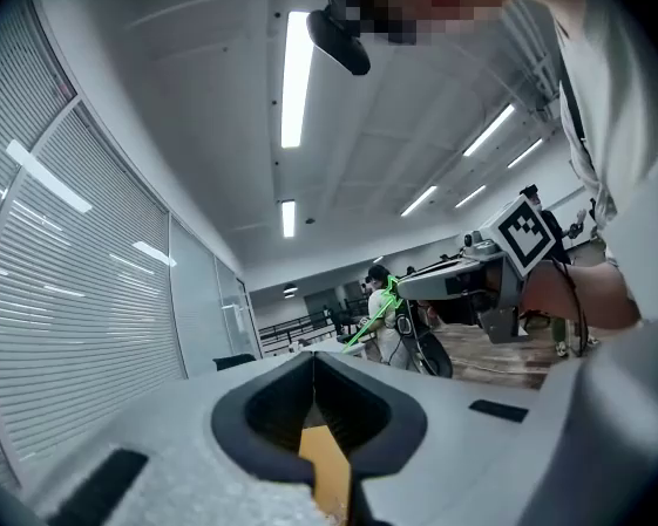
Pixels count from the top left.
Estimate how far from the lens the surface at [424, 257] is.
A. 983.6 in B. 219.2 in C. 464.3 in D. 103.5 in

B

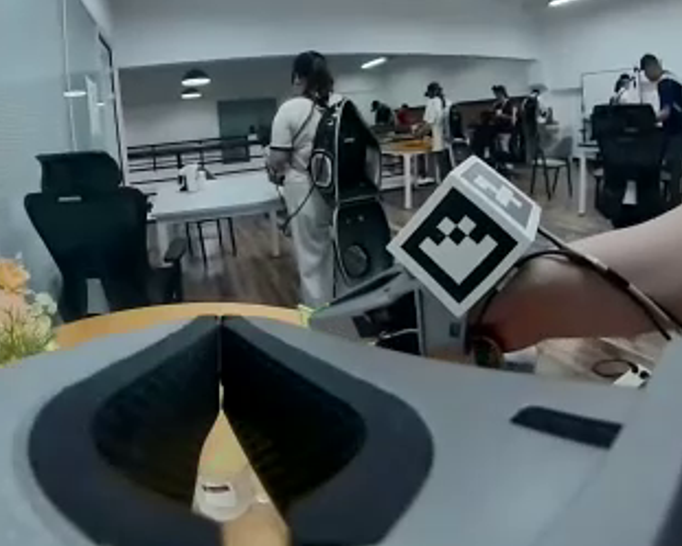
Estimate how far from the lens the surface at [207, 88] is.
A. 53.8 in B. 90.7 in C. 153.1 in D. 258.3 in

C

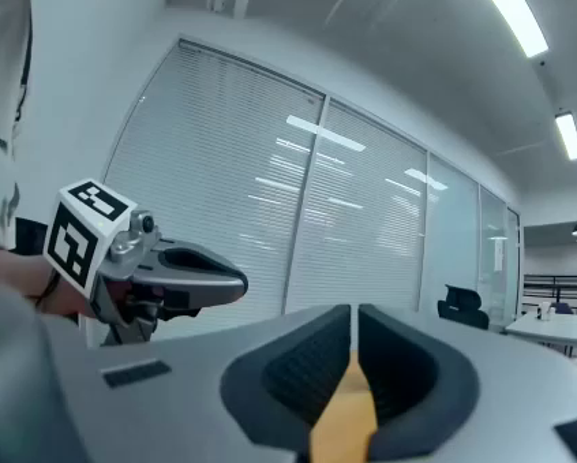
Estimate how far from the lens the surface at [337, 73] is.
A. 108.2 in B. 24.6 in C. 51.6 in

C

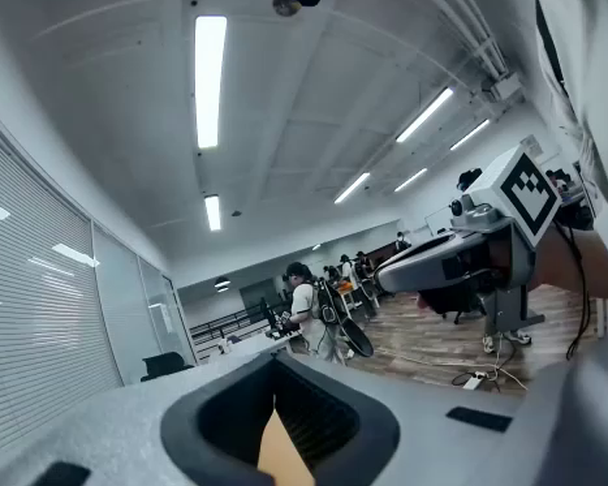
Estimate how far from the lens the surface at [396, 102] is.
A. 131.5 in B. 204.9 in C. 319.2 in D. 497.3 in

A

